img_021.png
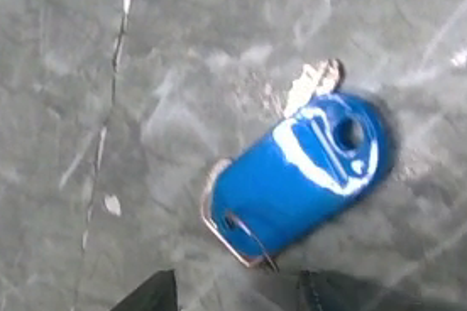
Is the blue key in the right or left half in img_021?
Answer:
right
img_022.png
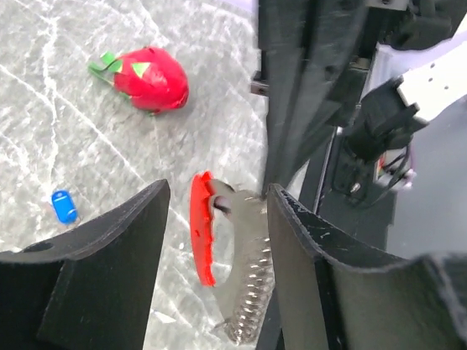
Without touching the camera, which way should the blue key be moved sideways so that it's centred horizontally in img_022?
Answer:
right
